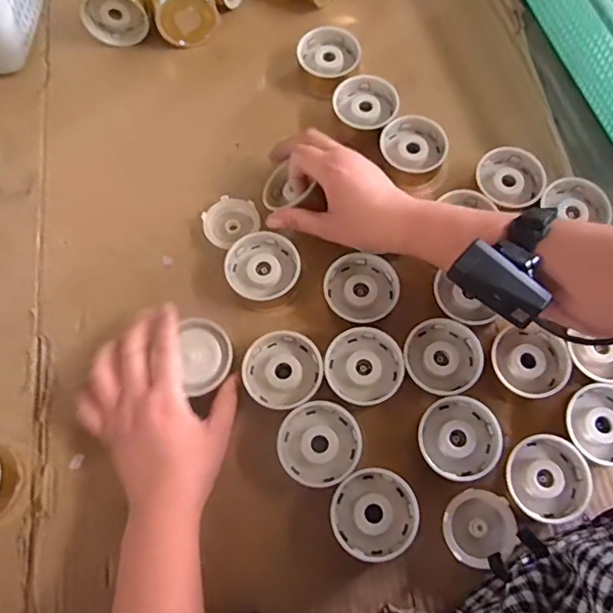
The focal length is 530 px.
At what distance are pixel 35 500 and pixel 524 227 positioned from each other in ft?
1.48

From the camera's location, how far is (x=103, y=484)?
1.458ft

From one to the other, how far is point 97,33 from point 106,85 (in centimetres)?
6.6

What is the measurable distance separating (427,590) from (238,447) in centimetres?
18.9

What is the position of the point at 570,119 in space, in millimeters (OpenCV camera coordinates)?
(290, -206, 566)

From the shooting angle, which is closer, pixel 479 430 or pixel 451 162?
pixel 479 430

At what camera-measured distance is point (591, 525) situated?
1.330 feet

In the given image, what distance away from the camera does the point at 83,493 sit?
442mm

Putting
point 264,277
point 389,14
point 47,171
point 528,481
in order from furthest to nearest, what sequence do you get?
point 389,14
point 47,171
point 264,277
point 528,481

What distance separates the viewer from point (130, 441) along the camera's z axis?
40.0cm

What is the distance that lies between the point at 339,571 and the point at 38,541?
0.796 feet

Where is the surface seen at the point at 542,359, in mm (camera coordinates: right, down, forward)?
(207, 47, 450)

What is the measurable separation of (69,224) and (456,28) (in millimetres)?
485

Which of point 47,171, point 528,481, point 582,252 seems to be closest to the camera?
point 582,252

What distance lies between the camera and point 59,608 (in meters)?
0.41

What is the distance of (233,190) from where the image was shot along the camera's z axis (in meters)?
0.55

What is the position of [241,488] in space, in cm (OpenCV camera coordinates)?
(-5.4, 15.2, 43.9)

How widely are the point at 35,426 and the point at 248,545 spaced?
211 mm

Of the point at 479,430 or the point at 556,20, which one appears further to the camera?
the point at 556,20

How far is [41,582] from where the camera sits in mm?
417

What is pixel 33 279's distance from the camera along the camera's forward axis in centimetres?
51.1

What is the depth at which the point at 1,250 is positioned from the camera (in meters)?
0.53

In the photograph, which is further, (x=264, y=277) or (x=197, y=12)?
(x=197, y=12)
